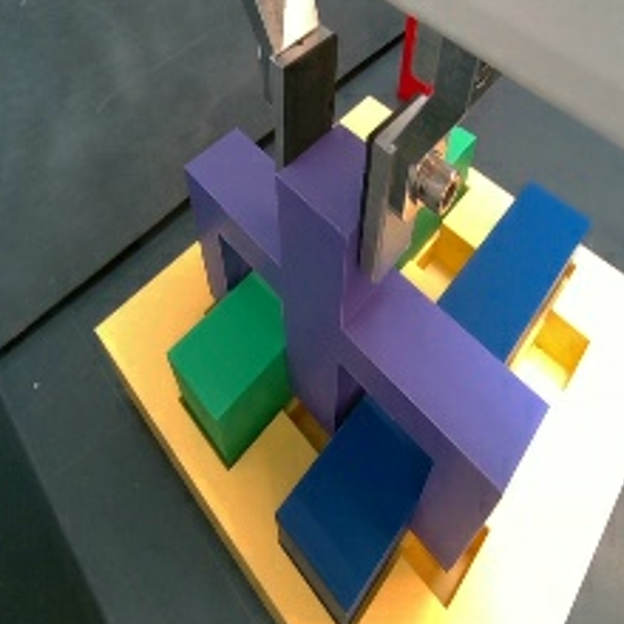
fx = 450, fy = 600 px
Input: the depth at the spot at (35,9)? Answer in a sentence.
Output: I'd estimate 29.2 centimetres.
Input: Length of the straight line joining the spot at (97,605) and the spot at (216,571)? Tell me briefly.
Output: approx 6.0 centimetres
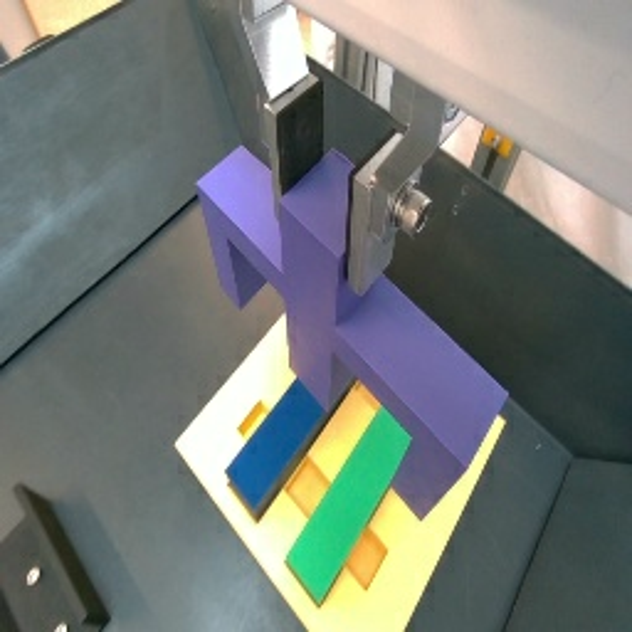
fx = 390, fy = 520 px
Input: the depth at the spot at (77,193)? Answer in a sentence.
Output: I'd estimate 48.8 centimetres.
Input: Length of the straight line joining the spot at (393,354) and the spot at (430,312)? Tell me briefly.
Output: approx 34.7 centimetres
